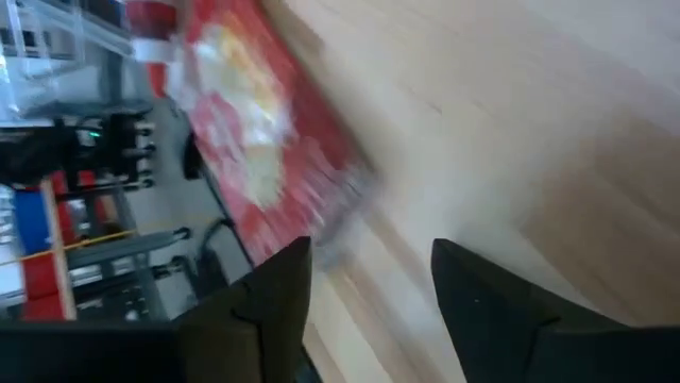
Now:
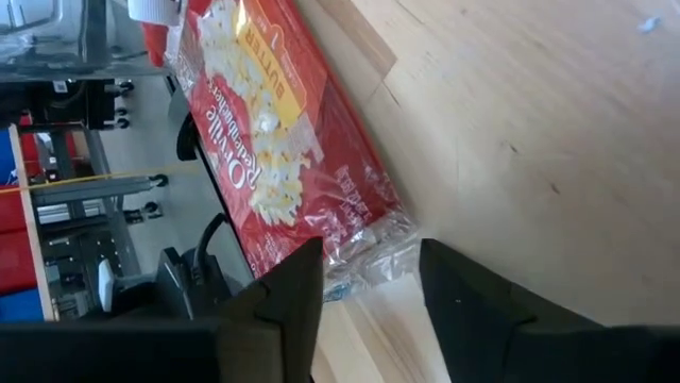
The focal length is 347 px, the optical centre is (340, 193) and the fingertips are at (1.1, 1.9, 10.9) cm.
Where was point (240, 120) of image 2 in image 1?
[233, 126]
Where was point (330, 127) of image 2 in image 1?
[300, 109]
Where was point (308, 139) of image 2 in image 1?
[286, 126]
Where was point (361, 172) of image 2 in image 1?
[328, 143]
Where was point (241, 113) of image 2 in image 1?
[234, 119]
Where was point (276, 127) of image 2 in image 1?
[261, 122]
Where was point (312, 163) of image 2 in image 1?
[291, 145]
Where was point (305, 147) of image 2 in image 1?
[284, 133]
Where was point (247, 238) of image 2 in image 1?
[245, 231]
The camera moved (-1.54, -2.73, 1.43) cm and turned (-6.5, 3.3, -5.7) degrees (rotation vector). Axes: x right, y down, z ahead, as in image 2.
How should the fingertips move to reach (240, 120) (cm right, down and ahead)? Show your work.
Match in image 1: (233, 126)
Lens distortion: small
Without the rotation = (233, 126) rotated by (6.5, -3.3, 5.7) degrees = (217, 70)
Parallax in y = 70 - 120 = -50 px
Pixels from centre = 70 - 193 = -123 px
Depth = (focal length × move down - pixels from centre × move ahead) / parallax = (347 × (-2.73) - (-123) × 1.43) / (-50) = (-947.31 - (-175.89)) / (-50) = -771.42 / (-50) = 15.4 cm
Right of the camera = (x - centre x) × depth / focal length = (240 - 340) × 15.4 / 347 = -4.4 cm
Down from the camera = (y - centre y) × depth / focal length = (120 - 193) × 15.4 / 347 = -3.2 cm
From the fingertips = (right, down, depth) - fingertips = (-4.4, -3.2, 15.4) - (1.1, 1.9, 10.9) = (-5.5, -5.1, 4.5) cm
Is that point where the fingertips would close? no
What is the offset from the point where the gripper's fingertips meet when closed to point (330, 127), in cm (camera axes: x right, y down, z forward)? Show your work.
Match in image 1: (300, 109)
Lens distortion: small
Without the rotation = (300, 109) rotated by (6.5, -3.3, 5.7) degrees = (289, 60)
Parallax in y = 60 - 127 = -67 px
Pixels from centre = 60 - 193 = -133 px
Depth = (focal length × move down - pixels from centre × move ahead) / parallax = (347 × (-2.73) - (-133) × 1.43) / (-67) = (-947.31 - (-190.19)) / (-67) = -757.12 / (-67) = 11.3 cm
Right of the camera = (x - centre x) × depth / focal length = (330 - 340) × 11.3 / 347 = -0.3 cm
Down from the camera = (y - centre y) × depth / focal length = (127 - 193) × 11.3 / 347 = -2.1 cm
From the fingertips = (right, down, depth) - fingertips = (-0.3, -2.1, 11.3) - (1.1, 1.9, 10.9) = (-1.4, -4.0, 0.4) cm
Is that point where the fingertips would close? no
